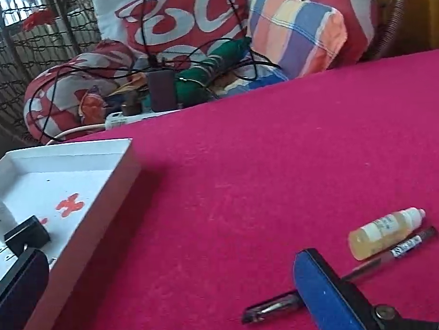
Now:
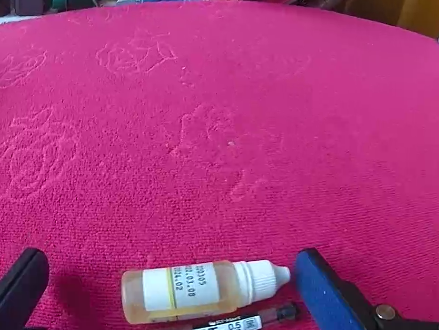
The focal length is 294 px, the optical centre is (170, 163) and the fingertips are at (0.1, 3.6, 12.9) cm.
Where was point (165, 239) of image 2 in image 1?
[357, 219]
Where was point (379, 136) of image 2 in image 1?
out of view
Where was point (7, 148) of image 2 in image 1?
[225, 200]
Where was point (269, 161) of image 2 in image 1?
[391, 166]
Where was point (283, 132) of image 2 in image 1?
[393, 147]
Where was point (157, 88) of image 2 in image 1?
[307, 142]
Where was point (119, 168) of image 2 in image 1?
[312, 192]
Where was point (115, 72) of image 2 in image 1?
[274, 138]
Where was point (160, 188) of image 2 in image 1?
[341, 196]
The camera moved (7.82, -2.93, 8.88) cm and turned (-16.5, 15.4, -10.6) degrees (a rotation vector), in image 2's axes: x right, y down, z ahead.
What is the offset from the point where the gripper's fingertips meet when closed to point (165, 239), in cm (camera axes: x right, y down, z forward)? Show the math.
Match in image 1: (357, 219)
Lens distortion: too large to triangulate
Estimated depth: about 12.2 cm
Right of the camera = (x - centre x) * depth / focal length = (165 - 170) * 12.2 / 294 = -0.2 cm
Down from the camera = (y - centre y) * depth / focal length = (239 - 163) * 12.2 / 294 = 3.2 cm
From the fingertips = (right, down, depth) - fingertips = (-0.2, 3.2, 12.2) - (0.1, 3.6, 12.9) = (-0.3, -0.4, -0.7) cm
Would the fingertips close on that exact spot? yes
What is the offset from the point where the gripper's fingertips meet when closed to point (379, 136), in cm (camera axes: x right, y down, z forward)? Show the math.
Match in image 1: out of view, so can't triangulate
Estimated depth: about 15.1 cm
Right of the camera: about 13.2 cm
Down from the camera: about -1.7 cm
From the fingertips = (right, down, depth) - fingertips = (13.2, -1.7, 15.1) - (0.1, 3.6, 12.9) = (13.1, -5.3, 2.2) cm
Would the fingertips close on that exact spot? no
